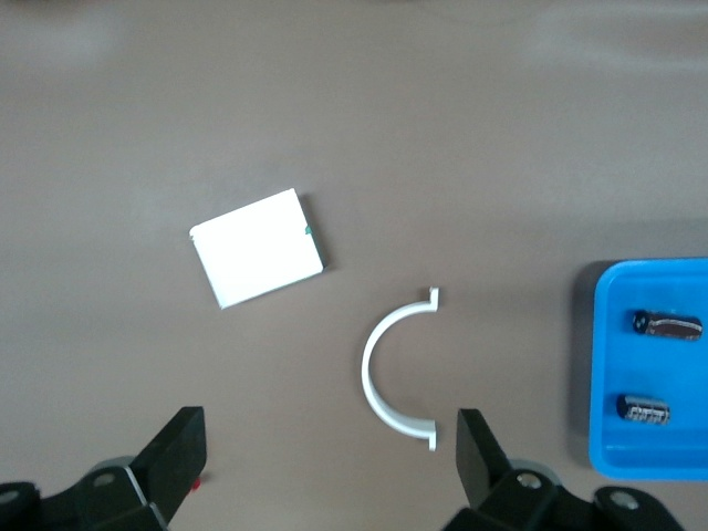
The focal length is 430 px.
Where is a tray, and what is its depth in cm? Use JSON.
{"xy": [663, 371], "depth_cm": 51.7}
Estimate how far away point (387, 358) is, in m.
0.54
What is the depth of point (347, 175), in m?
0.51
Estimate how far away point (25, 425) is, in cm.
58.1
